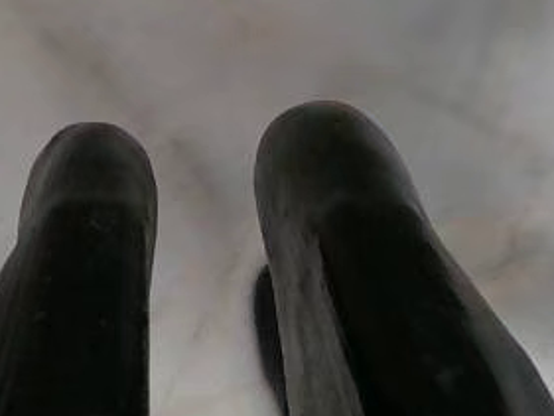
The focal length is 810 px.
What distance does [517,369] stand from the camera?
2.73 inches

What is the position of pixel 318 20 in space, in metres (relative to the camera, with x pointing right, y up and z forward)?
(0.033, 0.152, 0.650)

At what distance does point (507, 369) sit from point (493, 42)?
0.63m

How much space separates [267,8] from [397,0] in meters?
0.10

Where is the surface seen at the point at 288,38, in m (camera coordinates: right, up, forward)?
(0.009, 0.137, 0.649)

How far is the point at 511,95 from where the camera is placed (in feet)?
2.19

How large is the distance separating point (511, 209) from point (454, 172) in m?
0.05

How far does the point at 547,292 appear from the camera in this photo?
26.81 inches

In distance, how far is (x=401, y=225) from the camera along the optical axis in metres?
0.07

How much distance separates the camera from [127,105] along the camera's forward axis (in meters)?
0.64

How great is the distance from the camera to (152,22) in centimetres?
63.8

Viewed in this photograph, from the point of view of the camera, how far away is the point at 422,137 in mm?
665

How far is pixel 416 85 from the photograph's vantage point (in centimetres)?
66.2

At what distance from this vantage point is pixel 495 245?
0.68m

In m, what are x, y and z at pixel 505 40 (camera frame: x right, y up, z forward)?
(0.181, 0.135, 0.666)

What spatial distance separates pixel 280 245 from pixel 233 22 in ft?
1.89
